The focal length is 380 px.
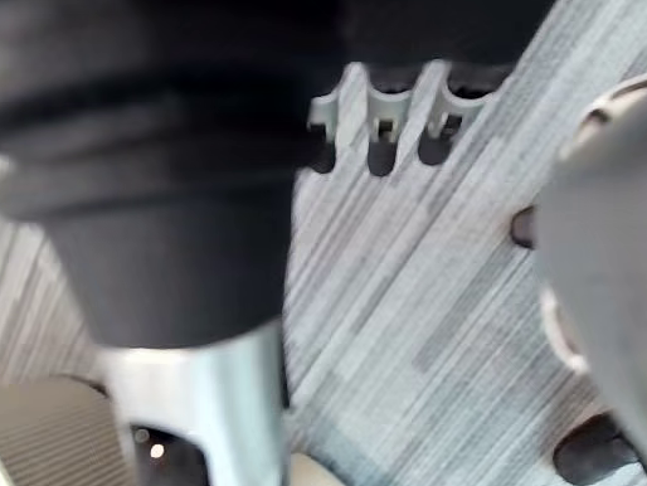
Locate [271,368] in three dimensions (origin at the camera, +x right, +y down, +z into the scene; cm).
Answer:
(-0.9, 2.1, 6.3)

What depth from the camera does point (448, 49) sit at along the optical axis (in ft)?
0.221

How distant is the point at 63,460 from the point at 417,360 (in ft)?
2.044

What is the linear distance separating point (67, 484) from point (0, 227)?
75.7cm

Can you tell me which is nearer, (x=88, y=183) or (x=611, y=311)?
(x=88, y=183)

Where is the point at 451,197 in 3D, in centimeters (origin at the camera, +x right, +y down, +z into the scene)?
(19.2, -6.8, 57.1)

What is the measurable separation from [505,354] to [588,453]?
5.98 inches

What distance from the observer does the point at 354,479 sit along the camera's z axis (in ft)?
1.953

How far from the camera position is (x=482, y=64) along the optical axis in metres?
0.071

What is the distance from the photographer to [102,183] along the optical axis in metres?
0.046

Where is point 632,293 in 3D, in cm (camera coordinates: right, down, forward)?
(10.6, 1.8, 12.9)

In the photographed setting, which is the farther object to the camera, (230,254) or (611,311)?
(611,311)

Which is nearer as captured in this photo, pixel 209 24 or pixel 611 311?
pixel 209 24

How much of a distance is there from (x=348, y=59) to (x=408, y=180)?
0.555 metres

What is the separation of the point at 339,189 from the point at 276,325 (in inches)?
23.20

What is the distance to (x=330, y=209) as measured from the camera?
646 millimetres

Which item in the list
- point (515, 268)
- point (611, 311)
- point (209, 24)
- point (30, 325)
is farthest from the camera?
point (30, 325)

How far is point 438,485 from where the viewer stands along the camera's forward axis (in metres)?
0.545

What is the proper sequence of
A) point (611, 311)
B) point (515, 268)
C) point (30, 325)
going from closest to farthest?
point (611, 311)
point (515, 268)
point (30, 325)

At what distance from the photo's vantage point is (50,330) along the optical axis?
907 mm

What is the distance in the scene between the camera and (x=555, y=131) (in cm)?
52.5

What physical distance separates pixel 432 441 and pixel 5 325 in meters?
1.096

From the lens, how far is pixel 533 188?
1.739 feet
